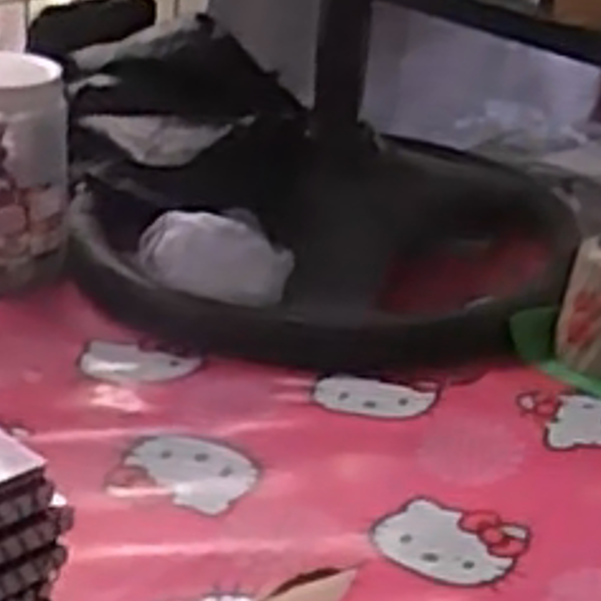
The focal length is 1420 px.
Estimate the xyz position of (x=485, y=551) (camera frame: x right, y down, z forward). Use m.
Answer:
(0.100, 0.136, 0.766)

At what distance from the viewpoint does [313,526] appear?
2.577ft

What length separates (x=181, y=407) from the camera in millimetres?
892

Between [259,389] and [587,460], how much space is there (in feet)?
0.691

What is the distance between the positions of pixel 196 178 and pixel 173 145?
36 mm

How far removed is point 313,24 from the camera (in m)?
1.390

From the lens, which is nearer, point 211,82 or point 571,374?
point 571,374

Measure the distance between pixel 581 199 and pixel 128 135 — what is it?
445mm

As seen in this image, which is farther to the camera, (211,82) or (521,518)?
(211,82)

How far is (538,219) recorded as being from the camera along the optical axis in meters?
1.135

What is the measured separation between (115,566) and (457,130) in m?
0.865

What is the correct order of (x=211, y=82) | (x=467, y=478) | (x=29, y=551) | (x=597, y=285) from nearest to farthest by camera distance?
(x=29, y=551)
(x=467, y=478)
(x=597, y=285)
(x=211, y=82)

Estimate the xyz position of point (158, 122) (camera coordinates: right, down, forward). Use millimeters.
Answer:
(-105, -133, 1069)

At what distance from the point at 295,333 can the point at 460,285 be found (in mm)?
172

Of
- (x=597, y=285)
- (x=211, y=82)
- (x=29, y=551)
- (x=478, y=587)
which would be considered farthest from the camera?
(x=211, y=82)

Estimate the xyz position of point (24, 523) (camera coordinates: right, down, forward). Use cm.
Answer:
(-8.1, 6.6, 42.9)

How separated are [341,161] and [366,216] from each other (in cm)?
4.8

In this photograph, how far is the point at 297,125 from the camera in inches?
42.44

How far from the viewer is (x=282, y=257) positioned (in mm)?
990

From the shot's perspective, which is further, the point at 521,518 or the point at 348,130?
the point at 348,130

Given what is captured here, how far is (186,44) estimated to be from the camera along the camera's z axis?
3.603 ft

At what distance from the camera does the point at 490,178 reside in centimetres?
117.5

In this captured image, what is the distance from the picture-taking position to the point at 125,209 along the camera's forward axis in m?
1.095
